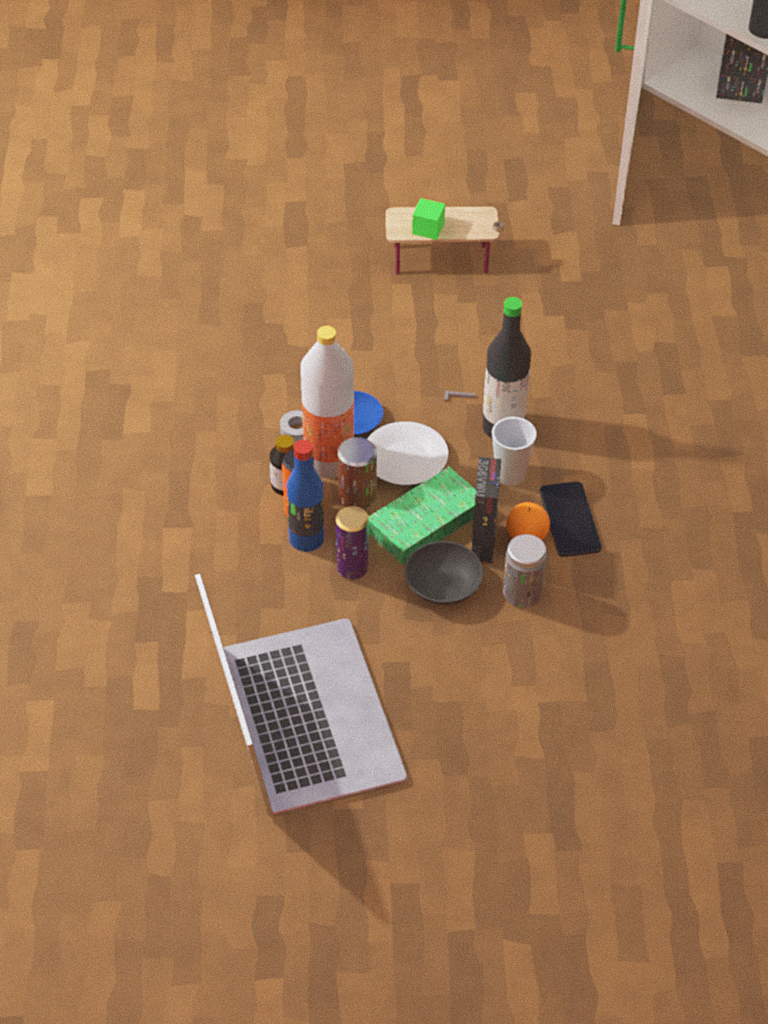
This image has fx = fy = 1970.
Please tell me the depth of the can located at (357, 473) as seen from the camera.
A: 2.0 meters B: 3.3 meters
B
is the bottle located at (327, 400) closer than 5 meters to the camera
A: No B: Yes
B
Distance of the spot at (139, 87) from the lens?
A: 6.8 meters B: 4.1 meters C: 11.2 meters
B
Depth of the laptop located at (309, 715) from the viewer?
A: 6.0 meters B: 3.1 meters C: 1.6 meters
B
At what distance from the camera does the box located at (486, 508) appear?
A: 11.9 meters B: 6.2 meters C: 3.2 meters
C
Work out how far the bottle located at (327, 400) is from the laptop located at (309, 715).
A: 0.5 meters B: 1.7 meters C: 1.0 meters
A
